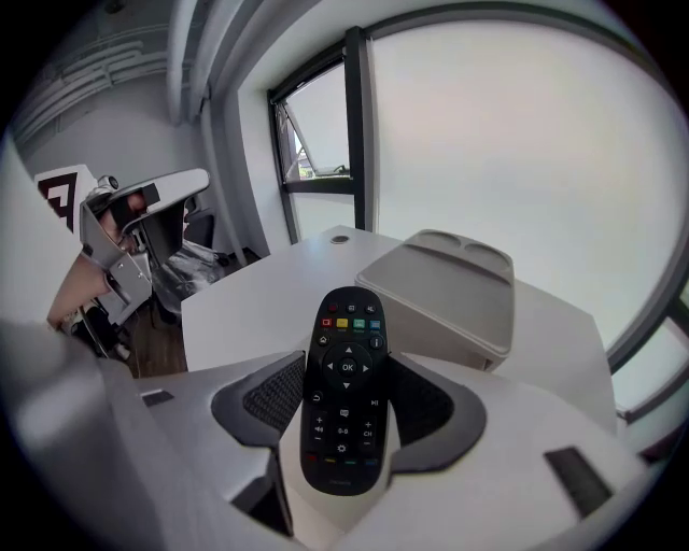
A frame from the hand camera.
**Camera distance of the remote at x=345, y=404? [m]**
Roughly 0.088 meters from the viewpoint.

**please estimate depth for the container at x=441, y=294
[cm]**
Its depth is about 18.2 centimeters.

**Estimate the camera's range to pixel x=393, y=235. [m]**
Looks like 0.895 meters.

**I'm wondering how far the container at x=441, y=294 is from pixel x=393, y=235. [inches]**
That's roughly 30.3 inches.

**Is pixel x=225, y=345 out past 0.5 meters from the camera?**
No

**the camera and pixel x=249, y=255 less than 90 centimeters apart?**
No

